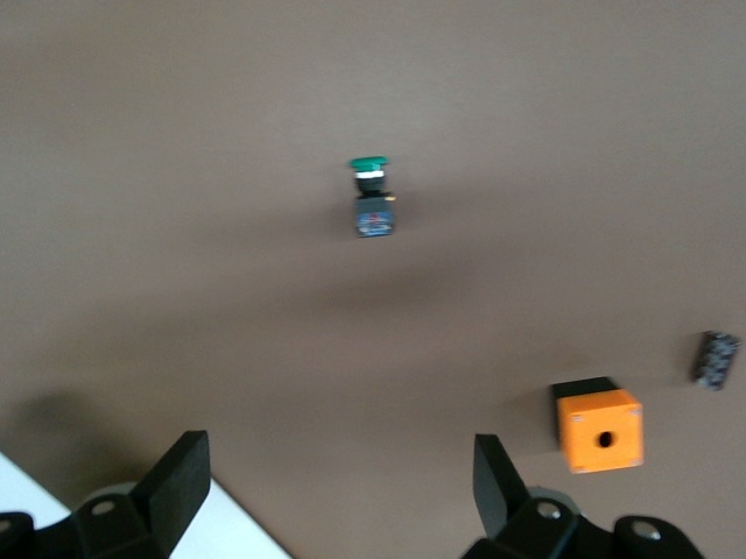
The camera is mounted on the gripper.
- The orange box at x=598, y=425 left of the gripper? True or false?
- false
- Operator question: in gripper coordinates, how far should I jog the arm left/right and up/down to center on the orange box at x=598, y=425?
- The sideways and vertical offset from the gripper's axis to the orange box at x=598, y=425 is 25 centimeters right and 13 centimeters down.
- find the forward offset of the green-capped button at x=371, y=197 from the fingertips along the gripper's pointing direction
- The forward distance from the fingertips along the gripper's axis to the green-capped button at x=371, y=197 is 30 centimeters.
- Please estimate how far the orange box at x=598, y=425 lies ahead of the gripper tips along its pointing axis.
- The fingertips would come level with the orange box at x=598, y=425 after a forward move of 30 centimeters.
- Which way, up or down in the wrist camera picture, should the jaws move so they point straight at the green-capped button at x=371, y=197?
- In image space, the end effector points at the green-capped button at x=371, y=197 after moving up.
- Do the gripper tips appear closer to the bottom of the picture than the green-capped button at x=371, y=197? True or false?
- True.
